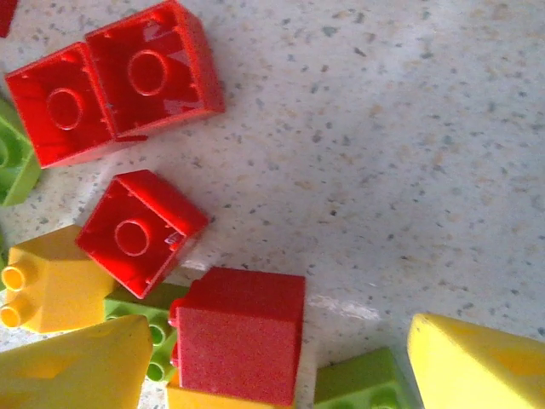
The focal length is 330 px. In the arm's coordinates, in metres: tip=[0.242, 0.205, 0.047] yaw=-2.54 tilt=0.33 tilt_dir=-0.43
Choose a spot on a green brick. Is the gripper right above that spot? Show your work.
Green brick: at (368, 381)
Spot straight below the gripper: (282, 318)
Gap right in the image ≈ 0.027 m
Gap up in the image ≈ -0.031 m
Image right, in the arm's axes = (cos(yaw), sin(yaw)) = (cos(-2.54), sin(-2.54)) = (-0.824, -0.566)
Image up, in the arm's axes = (-sin(yaw), cos(yaw)) = (0.566, -0.824)
Move = gap right × image right + gap up × image up = 0.027 × (-0.824, -0.566) + (-0.031) × (0.566, -0.824) = (-0.040, 0.010) m
Target = tip + move = (0.242, 0.205) + (-0.040, 0.010) = (0.202, 0.215) m
Distance to move = √((-0.040)² + 0.010²) = 0.041 m
Lined up (within 0.02 m)? 0.041 ≥ 0.02, so no
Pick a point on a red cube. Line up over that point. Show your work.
Red cube: at (142, 225)
Spot straight below the gripper: (282, 318)
Gap right in the image ≈ -0.048 m
Gap up in the image ≈ 0.026 m
Image right, in the arm's axes = (cos(yaw), sin(yaw)) = (cos(-2.54), sin(-2.54)) = (-0.824, -0.566)
Image up, in the arm's axes = (-sin(yaw), cos(yaw)) = (0.566, -0.824)
Move = gap right × image right + gap up × image up = -0.048 × (-0.824, -0.566) + 0.026 × (0.566, -0.824) = (0.054, 0.006) m
Target = tip + move = (0.242, 0.205) + (0.054, 0.006) = (0.296, 0.211) m
Distance to move = √(0.054² + 0.006²) = 0.054 m
Lined up before moving (within 0.02 m)? 0.054 ≥ 0.02, so no
